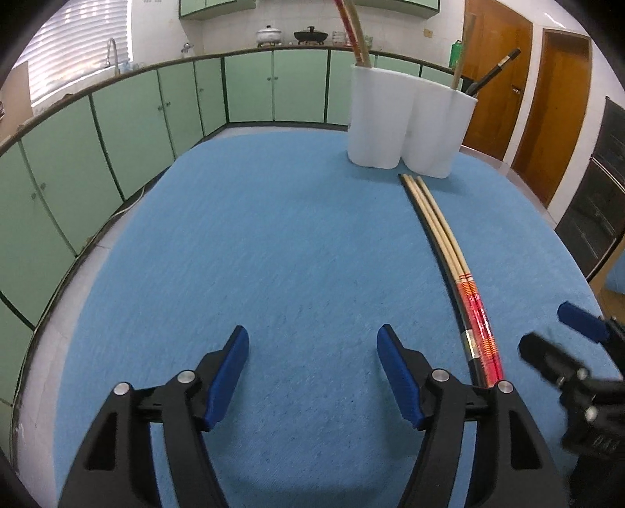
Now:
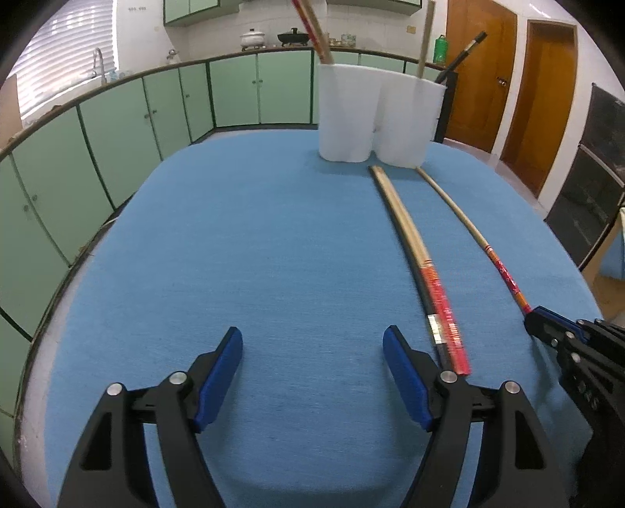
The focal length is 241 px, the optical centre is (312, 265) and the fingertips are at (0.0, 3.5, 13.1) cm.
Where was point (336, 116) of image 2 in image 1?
[368, 121]
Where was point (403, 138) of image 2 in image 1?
[433, 147]
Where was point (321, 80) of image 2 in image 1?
[355, 83]
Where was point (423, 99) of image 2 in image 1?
[455, 110]
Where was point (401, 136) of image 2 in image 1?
[431, 145]
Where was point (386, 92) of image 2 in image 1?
[419, 100]
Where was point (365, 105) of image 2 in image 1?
[399, 112]
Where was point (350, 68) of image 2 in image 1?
[387, 73]
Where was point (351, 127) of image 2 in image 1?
[383, 134]
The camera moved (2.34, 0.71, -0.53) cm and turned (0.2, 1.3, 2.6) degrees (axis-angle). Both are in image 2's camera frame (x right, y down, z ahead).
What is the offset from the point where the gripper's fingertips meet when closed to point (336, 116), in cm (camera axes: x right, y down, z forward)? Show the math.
Match in image 1: (368, 121)
Lens distortion: too large to triangulate
Estimated depth ≈ 22.8 cm
Right of the camera ≈ 2.6 cm
Down from the camera ≈ -16.5 cm
From the fingertips = (right, down, depth) − fingertips = (2.6, -16.5, 22.8) − (0.0, 3.5, 13.1) = (2.6, -20.0, 9.7) cm
Between the fingers? no
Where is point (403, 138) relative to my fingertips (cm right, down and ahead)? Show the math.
Match in image 1: (433, 147)
Lens distortion: too large to triangulate
Estimated depth ≈ 24.5 cm
Right of the camera ≈ 11.0 cm
Down from the camera ≈ -15.4 cm
From the fingertips = (right, down, depth) − fingertips = (11.0, -15.4, 24.5) − (0.0, 3.5, 13.1) = (11.0, -18.9, 11.4) cm
Between the fingers? no
